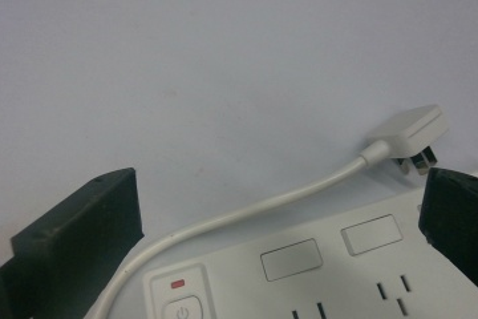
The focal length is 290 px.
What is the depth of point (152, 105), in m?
0.213
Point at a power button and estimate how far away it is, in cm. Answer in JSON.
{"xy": [182, 305], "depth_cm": 13.9}
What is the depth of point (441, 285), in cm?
13.9
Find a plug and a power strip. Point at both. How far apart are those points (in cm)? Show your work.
Plug: pixel (404, 136), depth ≈ 15.7 cm
Power strip: pixel (347, 266), depth ≈ 14.4 cm
Gap across the image ≈ 7.5 cm
Depth gap = 15.7 - 14.4 = 1.3 cm
Straight-line distance = √(gap across the image² + depth gap²) = √(7.5² + 1.3²) = 7.6 cm
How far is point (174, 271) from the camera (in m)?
0.146
